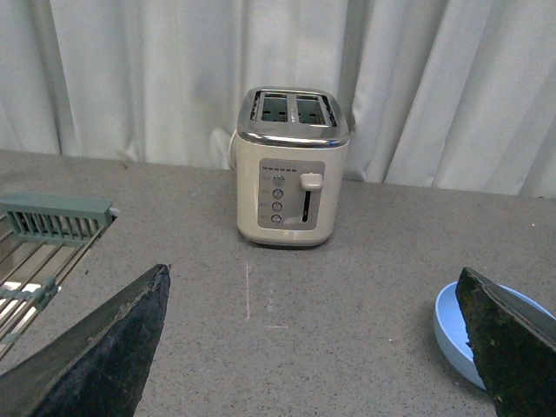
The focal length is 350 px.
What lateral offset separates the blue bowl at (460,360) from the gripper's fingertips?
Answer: Seen from the wrist camera, the blue bowl at (460,360) is offset from the fingertips by 17.0cm to the right.
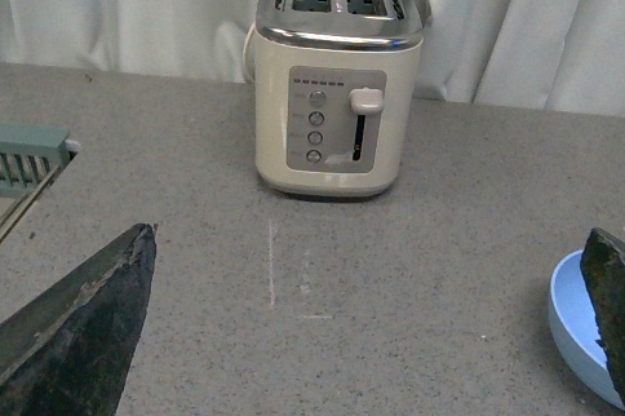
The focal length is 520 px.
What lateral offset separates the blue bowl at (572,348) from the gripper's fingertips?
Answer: Seen from the wrist camera, the blue bowl at (572,348) is offset from the fingertips by 16.3cm to the right.
